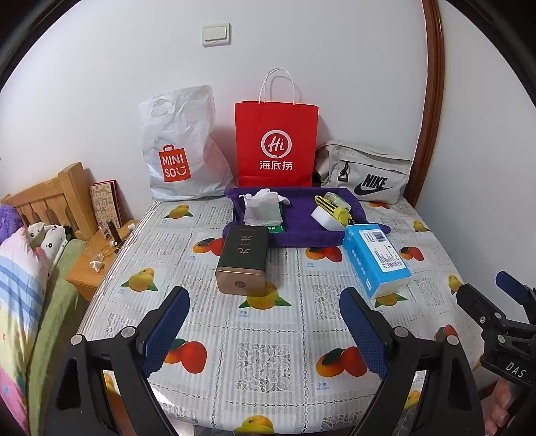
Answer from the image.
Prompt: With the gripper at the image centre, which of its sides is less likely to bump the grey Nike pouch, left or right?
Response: left

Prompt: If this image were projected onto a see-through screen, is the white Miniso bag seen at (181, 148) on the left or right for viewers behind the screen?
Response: right

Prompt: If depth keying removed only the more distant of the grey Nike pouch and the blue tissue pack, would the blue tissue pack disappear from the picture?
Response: no

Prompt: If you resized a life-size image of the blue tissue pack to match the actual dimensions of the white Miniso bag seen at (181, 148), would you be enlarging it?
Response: yes

